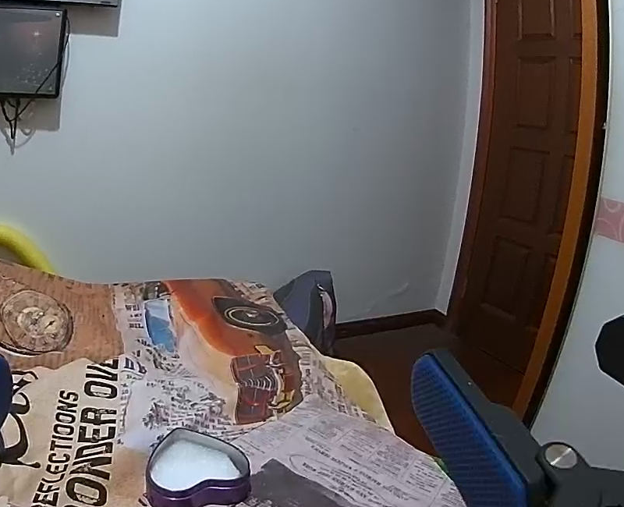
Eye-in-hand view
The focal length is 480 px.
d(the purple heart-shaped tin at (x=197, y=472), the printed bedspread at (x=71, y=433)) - 15 cm
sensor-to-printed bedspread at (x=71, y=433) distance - 45 cm
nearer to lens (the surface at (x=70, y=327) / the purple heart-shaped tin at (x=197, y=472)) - the purple heart-shaped tin at (x=197, y=472)
